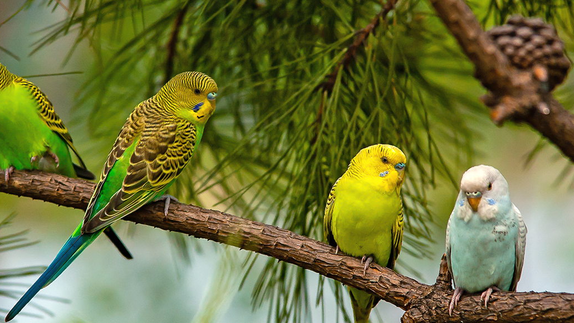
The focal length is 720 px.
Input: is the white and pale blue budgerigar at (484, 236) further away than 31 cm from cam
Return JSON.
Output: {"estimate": true}
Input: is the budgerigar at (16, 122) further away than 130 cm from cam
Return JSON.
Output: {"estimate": false}
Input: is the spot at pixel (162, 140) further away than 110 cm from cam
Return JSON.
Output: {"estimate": false}
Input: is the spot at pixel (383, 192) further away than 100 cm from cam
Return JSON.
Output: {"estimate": false}
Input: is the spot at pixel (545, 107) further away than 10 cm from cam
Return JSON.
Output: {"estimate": true}
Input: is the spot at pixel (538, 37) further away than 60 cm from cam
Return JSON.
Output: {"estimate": false}
